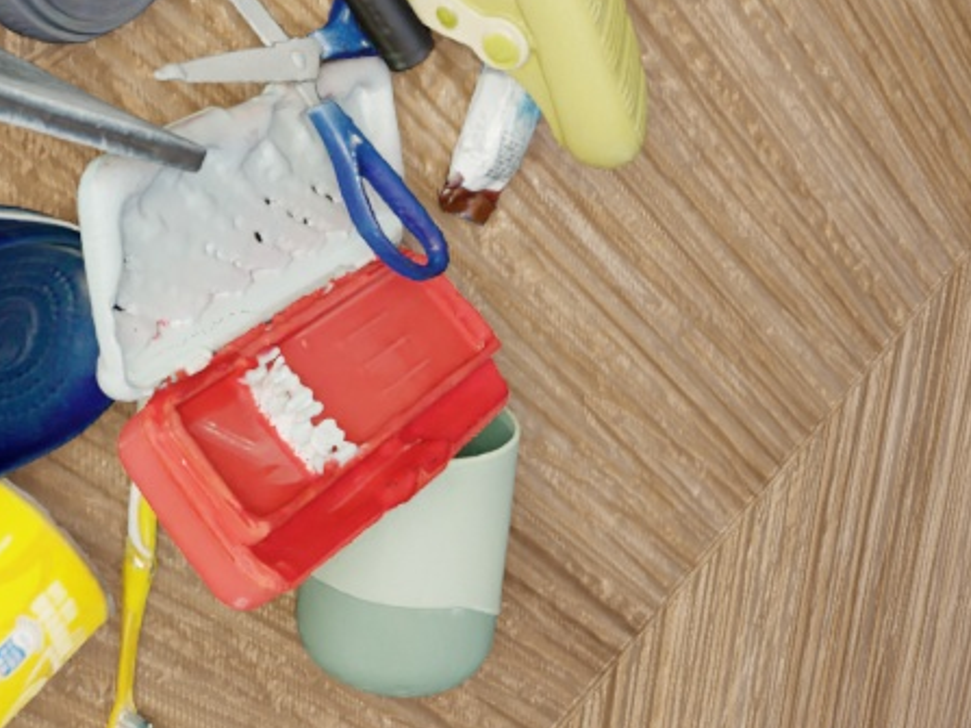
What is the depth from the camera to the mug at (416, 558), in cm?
80.8
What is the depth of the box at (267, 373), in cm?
69.4
